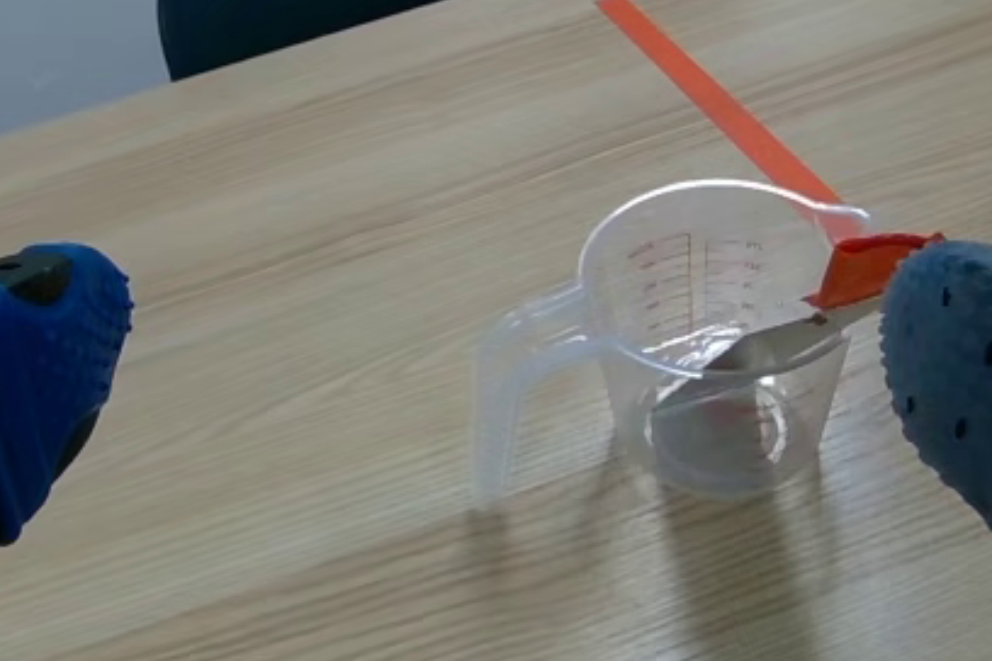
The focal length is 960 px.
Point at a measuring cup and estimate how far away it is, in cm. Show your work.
Pixel: (701, 263)
Opposite edges: (671, 185), (671, 484)
Size in the image = 484 - 185 = 299 px
Real size: about 10.6 cm
Distance = focal length * real size / size in the image = 960 * 10.6 / 299 = 34.0 cm
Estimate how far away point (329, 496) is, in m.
0.373
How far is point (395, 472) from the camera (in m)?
0.377
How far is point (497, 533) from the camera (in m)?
0.349
